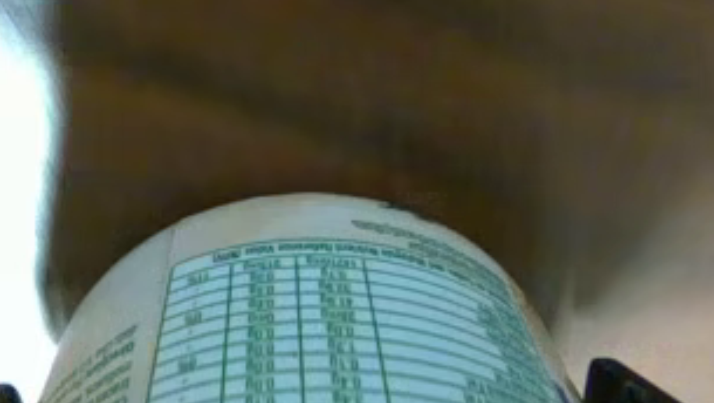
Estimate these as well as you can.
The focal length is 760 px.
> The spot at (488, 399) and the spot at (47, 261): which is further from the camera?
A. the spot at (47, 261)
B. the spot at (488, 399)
A.
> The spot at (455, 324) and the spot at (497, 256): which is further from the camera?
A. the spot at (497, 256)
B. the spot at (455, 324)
A.
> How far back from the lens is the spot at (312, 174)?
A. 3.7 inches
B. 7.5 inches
A.
